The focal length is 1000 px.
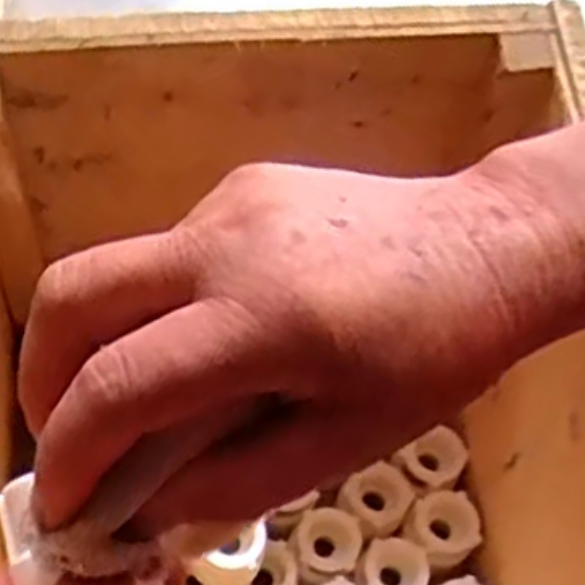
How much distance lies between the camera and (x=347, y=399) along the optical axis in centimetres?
23.4

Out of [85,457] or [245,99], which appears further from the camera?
[245,99]

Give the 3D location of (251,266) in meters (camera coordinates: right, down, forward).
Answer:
(-0.009, -0.006, 0.224)

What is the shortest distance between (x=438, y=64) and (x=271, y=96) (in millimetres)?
80

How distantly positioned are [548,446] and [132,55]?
0.271m

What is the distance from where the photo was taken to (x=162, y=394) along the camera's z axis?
21.6 centimetres

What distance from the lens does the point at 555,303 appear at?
25.7cm

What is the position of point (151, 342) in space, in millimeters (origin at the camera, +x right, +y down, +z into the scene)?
(-31, 11, 219)

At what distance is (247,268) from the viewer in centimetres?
22.4

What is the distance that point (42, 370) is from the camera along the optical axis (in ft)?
0.776

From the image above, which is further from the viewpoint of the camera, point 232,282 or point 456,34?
point 456,34

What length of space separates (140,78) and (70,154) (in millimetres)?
64

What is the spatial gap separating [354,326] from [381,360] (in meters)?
0.012

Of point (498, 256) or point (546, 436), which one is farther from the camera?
point (546, 436)

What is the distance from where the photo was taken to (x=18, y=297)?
57.1 centimetres

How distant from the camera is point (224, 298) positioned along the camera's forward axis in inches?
8.77

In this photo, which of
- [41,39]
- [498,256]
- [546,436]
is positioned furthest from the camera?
[546,436]

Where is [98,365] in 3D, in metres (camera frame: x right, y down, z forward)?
(-0.043, 0.016, 0.220)

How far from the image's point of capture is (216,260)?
227 mm

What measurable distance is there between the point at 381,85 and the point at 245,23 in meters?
0.075

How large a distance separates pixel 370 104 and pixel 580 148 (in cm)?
24.3

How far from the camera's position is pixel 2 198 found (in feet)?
1.636

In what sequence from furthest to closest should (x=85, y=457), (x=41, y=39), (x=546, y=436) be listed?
(x=546, y=436), (x=41, y=39), (x=85, y=457)
